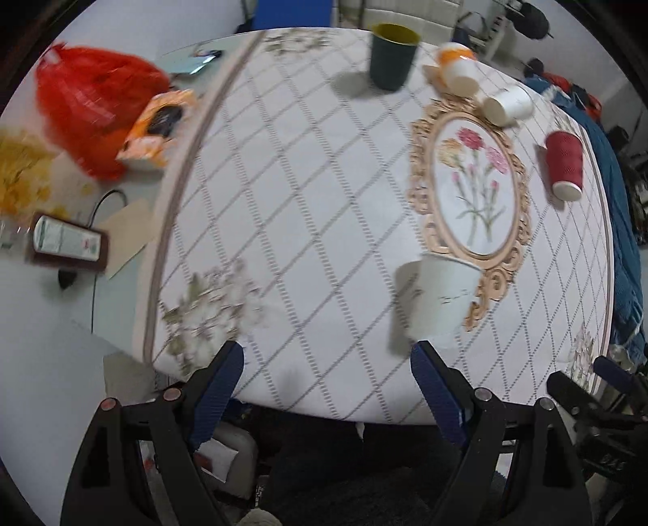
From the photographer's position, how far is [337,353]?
273mm

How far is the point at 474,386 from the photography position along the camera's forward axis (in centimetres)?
26.1

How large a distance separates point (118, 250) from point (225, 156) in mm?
232

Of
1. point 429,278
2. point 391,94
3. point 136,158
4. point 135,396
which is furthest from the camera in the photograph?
point 135,396

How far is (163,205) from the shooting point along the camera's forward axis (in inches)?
11.76

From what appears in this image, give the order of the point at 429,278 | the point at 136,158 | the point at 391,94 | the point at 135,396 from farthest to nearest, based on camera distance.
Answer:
the point at 135,396
the point at 391,94
the point at 136,158
the point at 429,278

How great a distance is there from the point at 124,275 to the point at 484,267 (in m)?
0.521

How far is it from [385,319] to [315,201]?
0.161m

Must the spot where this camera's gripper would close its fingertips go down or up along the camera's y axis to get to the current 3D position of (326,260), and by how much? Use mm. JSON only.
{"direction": "up", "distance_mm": 52}

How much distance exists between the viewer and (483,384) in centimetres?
26.1

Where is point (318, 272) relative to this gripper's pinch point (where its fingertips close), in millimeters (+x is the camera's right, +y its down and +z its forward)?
(-7, -37, 152)

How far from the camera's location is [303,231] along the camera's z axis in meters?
0.288

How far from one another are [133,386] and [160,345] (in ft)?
1.686

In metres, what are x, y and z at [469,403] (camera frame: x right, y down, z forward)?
(0.049, 0.044, 0.066)

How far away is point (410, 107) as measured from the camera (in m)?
0.301

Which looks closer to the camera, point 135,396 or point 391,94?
point 391,94

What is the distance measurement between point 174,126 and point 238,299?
28.1 centimetres

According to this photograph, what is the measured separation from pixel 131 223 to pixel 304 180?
28.5 centimetres

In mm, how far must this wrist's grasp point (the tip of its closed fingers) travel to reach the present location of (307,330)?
150

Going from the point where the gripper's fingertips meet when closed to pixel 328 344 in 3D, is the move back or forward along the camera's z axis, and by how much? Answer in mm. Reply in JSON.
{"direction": "forward", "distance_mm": 144}

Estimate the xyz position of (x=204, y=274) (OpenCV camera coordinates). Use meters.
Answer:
(-0.152, -0.001, 0.288)

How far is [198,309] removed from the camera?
0.930ft

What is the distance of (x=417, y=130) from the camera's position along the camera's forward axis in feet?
0.971

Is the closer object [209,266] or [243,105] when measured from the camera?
[209,266]

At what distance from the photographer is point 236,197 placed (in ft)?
0.970

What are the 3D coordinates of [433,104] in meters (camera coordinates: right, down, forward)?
(0.172, -0.272, 0.301)

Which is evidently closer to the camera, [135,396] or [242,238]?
[242,238]
